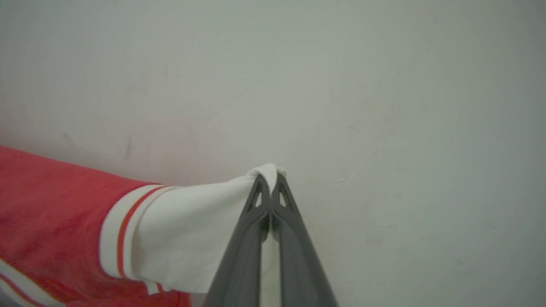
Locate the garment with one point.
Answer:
[51,204]

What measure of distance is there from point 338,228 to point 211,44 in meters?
0.24

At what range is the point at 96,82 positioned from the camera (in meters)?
0.18

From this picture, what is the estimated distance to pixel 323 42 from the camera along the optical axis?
17.1 cm

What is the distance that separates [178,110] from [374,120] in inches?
7.15

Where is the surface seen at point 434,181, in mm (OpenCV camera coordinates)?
(176, 31, 222)

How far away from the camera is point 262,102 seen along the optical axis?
0.19m

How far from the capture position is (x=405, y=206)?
0.24 metres

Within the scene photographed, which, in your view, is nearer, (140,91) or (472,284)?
(140,91)

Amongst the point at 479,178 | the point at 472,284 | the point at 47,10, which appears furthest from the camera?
the point at 472,284

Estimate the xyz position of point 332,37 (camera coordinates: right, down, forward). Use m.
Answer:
(0.050, -0.094, 0.170)

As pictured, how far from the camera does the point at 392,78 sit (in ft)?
0.59

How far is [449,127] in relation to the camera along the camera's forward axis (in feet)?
0.65

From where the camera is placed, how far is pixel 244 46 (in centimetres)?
17.2

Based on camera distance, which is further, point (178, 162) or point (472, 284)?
point (472, 284)

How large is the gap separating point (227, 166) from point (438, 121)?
0.689 feet

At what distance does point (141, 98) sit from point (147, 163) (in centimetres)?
6.8

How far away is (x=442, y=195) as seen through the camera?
0.23 m
